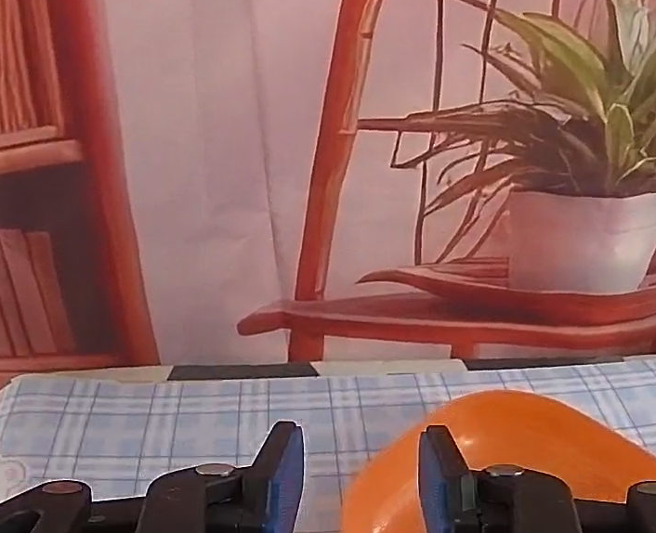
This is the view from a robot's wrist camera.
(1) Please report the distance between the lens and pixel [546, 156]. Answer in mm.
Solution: Roughly 439 millimetres
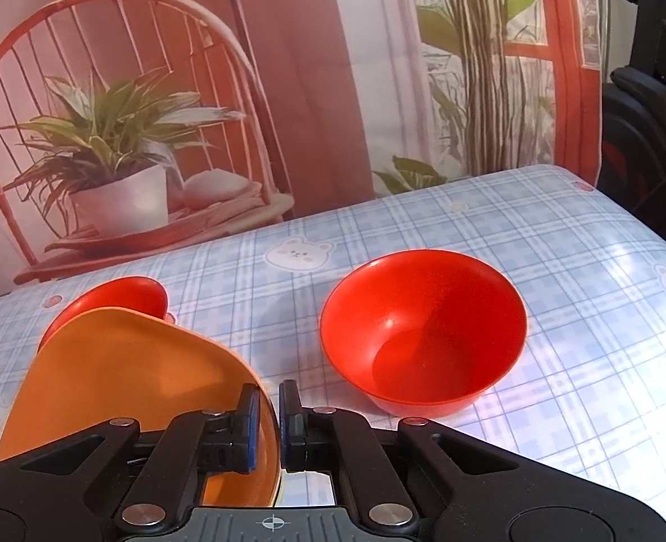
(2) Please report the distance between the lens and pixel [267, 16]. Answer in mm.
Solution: Roughly 407 millimetres
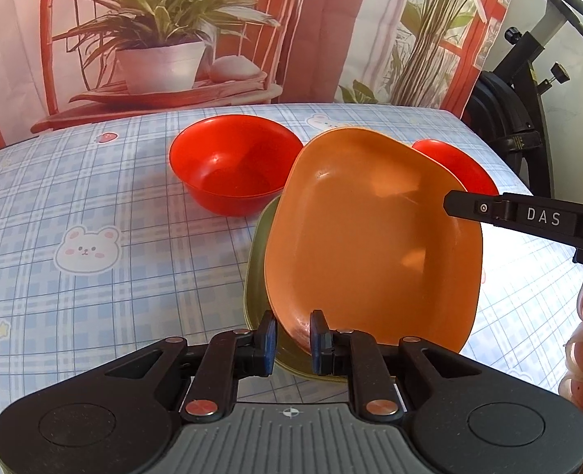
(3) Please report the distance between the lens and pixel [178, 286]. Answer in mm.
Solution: Roughly 219 millimetres
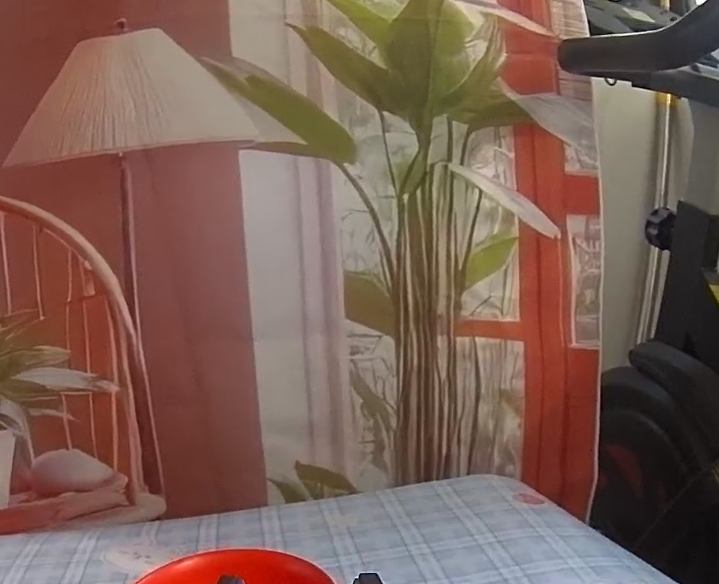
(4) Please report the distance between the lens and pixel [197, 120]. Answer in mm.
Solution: Roughly 584 millimetres
